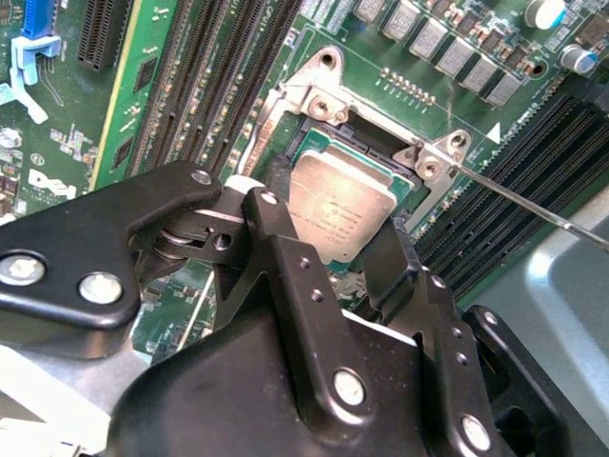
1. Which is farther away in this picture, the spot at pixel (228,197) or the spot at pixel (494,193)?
spot at pixel (494,193)
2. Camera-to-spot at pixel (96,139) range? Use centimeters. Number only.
14.3
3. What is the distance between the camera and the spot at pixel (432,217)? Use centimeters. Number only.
15.8
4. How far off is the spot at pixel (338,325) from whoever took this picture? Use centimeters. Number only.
7.2
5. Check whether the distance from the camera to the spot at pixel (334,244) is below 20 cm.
yes
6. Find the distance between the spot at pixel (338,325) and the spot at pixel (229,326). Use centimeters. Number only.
2.0
